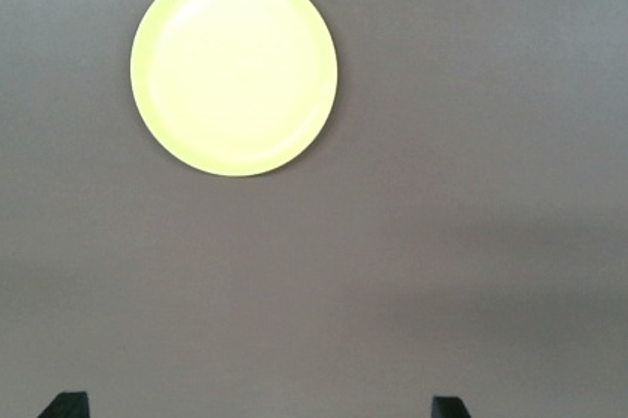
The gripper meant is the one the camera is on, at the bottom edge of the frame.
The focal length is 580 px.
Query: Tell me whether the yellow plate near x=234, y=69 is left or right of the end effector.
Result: left
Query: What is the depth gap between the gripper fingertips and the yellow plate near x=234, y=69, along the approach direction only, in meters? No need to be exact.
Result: 0.38
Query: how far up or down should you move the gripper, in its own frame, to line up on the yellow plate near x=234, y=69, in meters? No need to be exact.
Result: up: 0.14
